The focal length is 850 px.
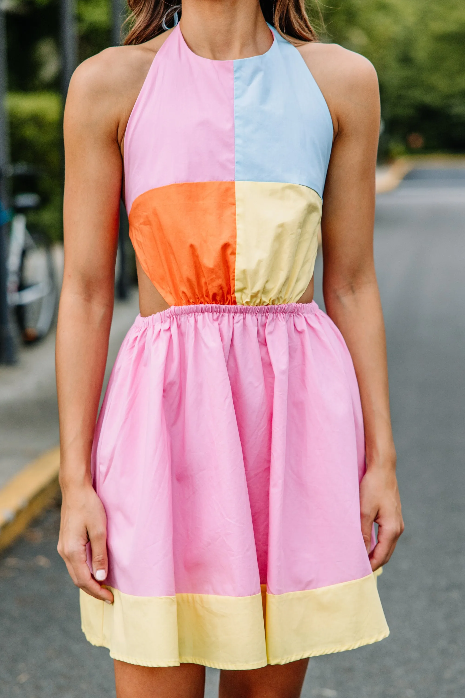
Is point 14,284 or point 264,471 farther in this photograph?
point 14,284

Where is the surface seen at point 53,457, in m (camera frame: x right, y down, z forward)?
(-0.95, 0.57, 4.53)

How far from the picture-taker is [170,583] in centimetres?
139

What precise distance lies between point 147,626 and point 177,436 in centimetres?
31

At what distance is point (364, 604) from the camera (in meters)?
1.49

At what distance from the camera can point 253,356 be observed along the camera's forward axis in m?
1.45

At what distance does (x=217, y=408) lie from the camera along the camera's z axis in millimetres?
1414

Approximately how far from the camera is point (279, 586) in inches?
56.7

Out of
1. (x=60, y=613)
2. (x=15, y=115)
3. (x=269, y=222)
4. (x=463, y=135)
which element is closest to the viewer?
(x=269, y=222)

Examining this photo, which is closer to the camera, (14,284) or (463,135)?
(14,284)

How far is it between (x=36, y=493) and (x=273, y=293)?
2.90 metres

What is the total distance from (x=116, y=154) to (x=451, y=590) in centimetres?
262

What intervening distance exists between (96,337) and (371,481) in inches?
22.1

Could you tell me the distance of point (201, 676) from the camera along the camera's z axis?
1.53 m

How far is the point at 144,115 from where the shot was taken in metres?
1.40

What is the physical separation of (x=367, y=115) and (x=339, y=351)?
0.42 metres

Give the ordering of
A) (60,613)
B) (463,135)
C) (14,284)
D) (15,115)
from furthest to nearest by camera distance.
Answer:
(463,135) → (15,115) → (14,284) → (60,613)

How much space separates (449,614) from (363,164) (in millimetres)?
2268

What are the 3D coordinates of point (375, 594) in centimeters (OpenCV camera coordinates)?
(25, 43, 151)

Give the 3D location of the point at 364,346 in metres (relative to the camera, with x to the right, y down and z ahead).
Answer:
(0.25, -0.01, 1.61)

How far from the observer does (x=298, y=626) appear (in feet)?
4.80

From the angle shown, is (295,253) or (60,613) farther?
(60,613)

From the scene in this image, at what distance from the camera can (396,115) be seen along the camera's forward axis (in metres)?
56.9
